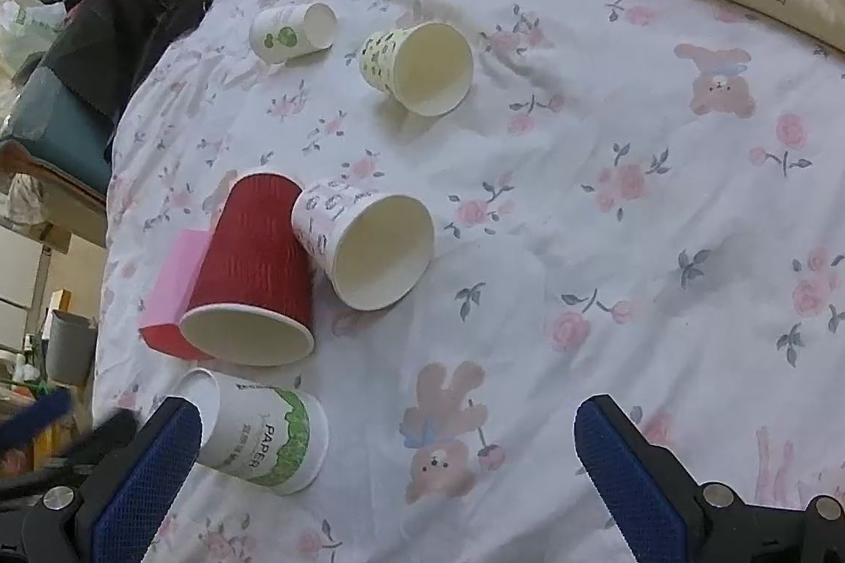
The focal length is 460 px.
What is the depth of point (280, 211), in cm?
30.1
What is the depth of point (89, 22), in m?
0.656
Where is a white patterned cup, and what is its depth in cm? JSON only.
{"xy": [424, 63], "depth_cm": 29.4}
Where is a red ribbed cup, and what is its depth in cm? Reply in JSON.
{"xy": [247, 314], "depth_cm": 25.7}
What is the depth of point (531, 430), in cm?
20.4
